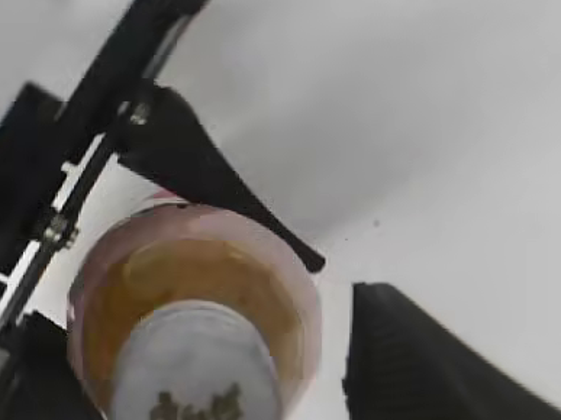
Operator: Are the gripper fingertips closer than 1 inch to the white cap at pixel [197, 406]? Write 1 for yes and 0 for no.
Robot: 1
